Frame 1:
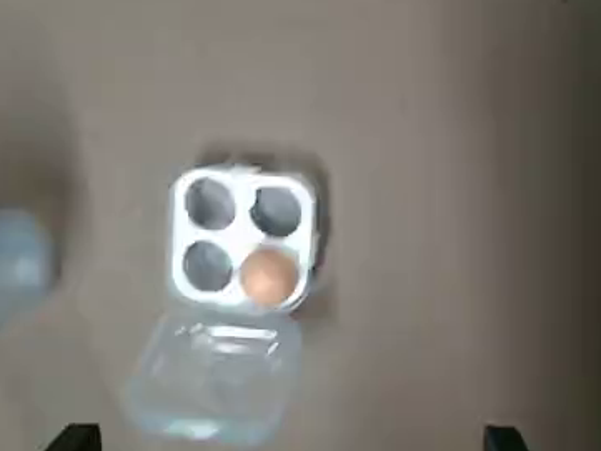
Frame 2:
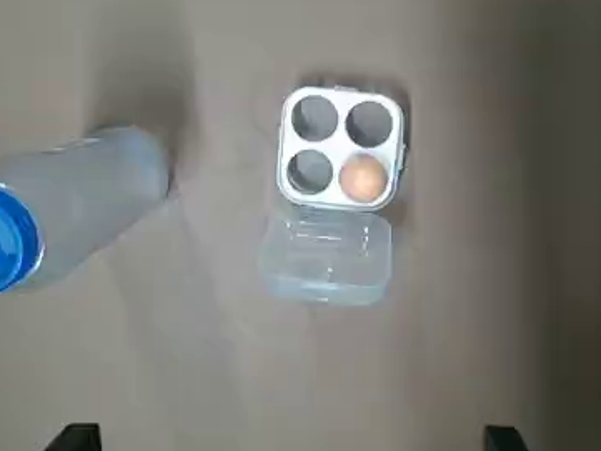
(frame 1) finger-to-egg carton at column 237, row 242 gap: 32.4 cm
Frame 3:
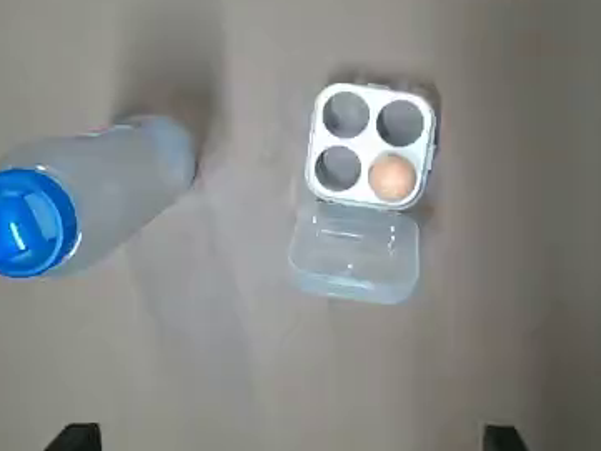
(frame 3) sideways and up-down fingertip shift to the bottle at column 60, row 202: 15.1 cm to the left, then 3.6 cm up
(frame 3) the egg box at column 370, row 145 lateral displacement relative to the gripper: 3.5 cm to the right
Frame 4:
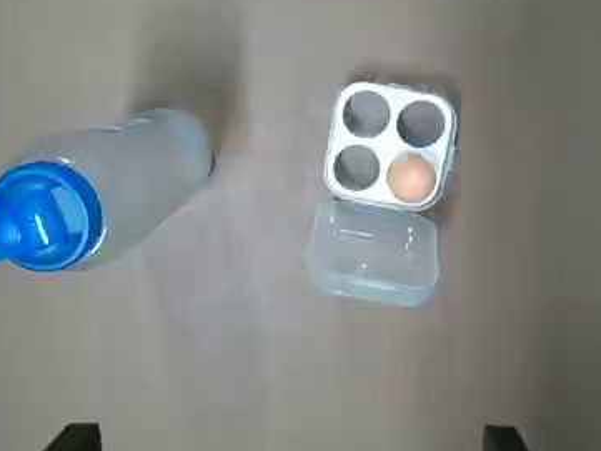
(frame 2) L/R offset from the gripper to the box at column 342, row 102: 1.1 cm to the right
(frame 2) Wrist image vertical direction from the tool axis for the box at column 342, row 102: up
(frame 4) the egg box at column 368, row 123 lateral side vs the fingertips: right
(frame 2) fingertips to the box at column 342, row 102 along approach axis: 41.1 cm
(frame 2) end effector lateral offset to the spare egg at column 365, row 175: 3.1 cm to the right
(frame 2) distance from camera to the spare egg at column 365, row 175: 54.8 cm
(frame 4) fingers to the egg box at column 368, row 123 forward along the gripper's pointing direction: 42.6 cm
